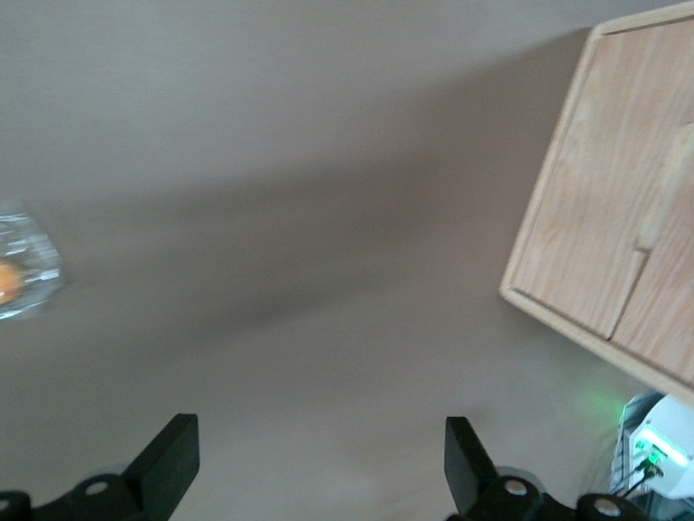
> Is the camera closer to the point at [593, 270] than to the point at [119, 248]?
No.
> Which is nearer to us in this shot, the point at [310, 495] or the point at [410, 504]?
The point at [310, 495].
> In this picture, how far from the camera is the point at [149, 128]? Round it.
14 inches.
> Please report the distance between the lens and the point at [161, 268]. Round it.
16 inches.
